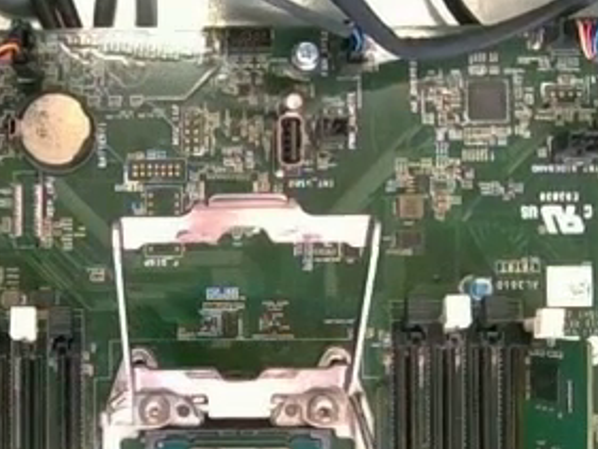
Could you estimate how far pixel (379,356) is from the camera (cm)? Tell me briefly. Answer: Roughly 24.1 centimeters from the viewpoint.
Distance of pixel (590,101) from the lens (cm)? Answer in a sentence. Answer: That's 25.6 centimeters.
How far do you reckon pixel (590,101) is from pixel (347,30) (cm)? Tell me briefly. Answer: About 7.3 centimeters.
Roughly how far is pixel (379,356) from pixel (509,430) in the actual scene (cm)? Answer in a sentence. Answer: That's roughly 4.1 centimeters.
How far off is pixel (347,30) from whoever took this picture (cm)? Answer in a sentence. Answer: It's about 24.5 centimeters away.
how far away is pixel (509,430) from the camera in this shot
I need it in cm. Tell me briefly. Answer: About 23.9 centimeters.
